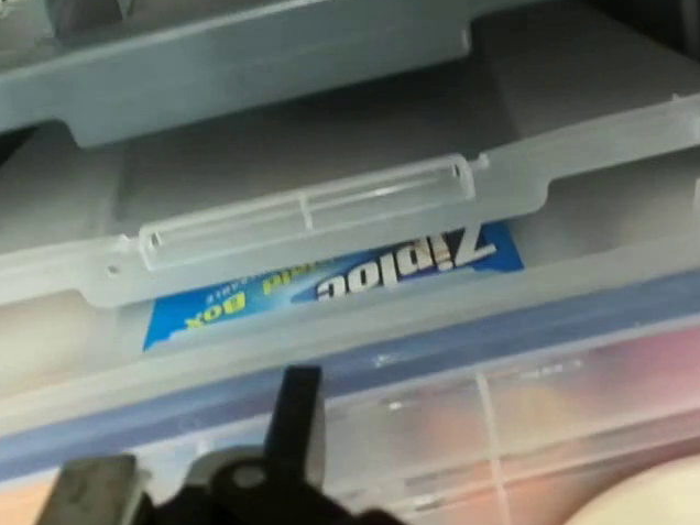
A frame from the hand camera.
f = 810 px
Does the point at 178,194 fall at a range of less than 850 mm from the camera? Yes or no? Yes
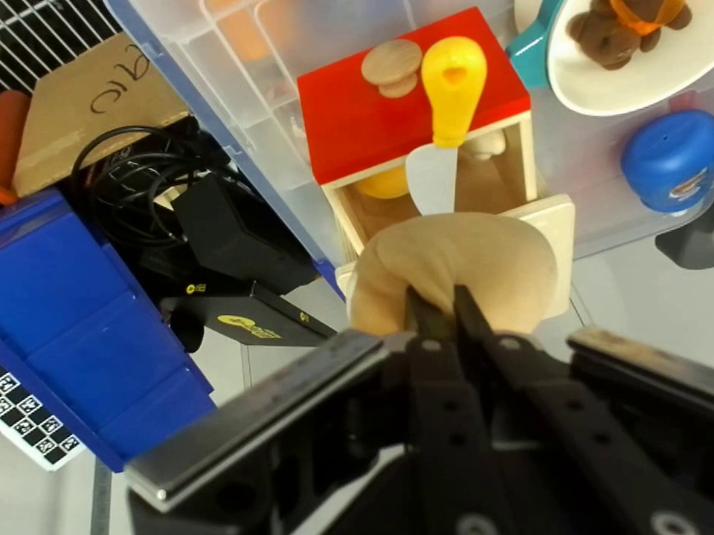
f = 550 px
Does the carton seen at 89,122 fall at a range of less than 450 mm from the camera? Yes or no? No
